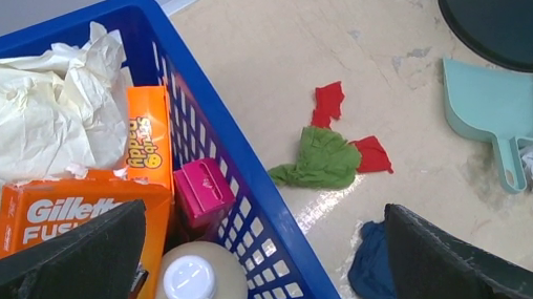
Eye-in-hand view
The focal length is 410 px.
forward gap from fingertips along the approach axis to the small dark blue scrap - 0.100 m
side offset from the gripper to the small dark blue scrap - 0.098 m right
